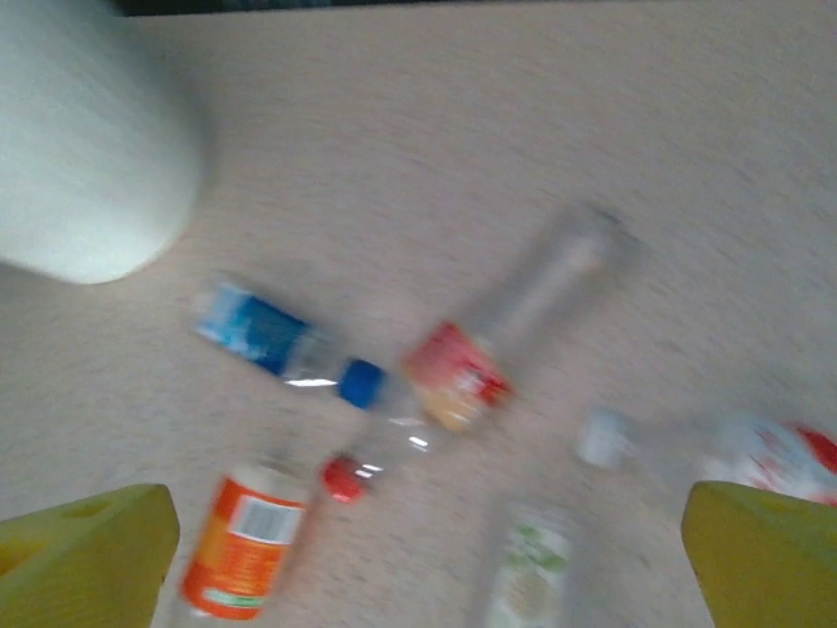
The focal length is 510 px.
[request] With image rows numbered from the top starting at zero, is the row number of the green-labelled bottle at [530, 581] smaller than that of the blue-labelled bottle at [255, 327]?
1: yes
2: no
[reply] 2
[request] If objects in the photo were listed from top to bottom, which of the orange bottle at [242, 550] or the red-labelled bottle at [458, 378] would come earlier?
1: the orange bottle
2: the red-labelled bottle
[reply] 2
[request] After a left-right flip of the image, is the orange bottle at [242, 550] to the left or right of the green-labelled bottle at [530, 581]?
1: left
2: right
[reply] 2
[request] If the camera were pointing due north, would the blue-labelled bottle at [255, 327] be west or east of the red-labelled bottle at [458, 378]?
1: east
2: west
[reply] 2
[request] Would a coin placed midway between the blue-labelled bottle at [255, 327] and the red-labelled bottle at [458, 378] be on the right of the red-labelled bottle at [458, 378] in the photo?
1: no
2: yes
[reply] 1
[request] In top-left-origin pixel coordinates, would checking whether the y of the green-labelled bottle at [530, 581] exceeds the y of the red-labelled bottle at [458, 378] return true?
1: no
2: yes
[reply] 2
